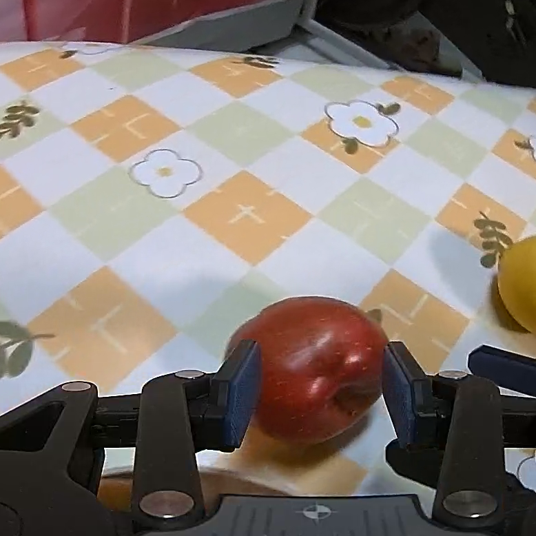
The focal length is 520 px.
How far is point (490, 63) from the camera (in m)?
1.209
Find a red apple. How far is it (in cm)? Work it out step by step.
Location: (322, 348)
Edges: (291, 297), (340, 432)
Size in the image = sqrt((340 - 291)^2 + (432 - 297)^2) = 144 px
Actual size: about 5.7 cm
Distance = focal length * actual size / size in the image = 520 * 5.7 / 144 = 20.6 cm
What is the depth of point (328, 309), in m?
0.198
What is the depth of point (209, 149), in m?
0.326
